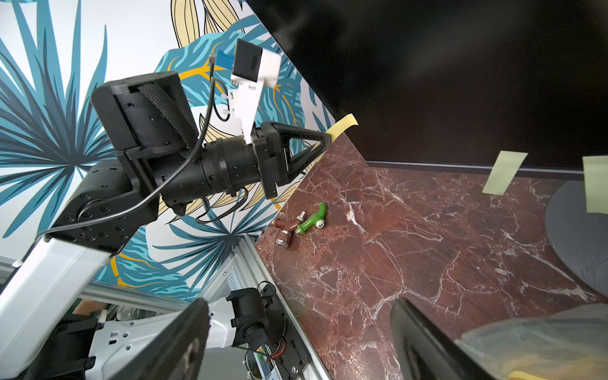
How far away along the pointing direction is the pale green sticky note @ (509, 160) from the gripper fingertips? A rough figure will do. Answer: Along the tool axis, the pale green sticky note @ (509, 160) sits beyond the tool tip by 14 cm.
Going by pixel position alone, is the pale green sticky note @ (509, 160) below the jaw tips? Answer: No.
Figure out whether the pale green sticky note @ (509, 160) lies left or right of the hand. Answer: Horizontally, the pale green sticky note @ (509, 160) is offset from the gripper to the right.
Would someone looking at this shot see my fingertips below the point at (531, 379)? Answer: No.
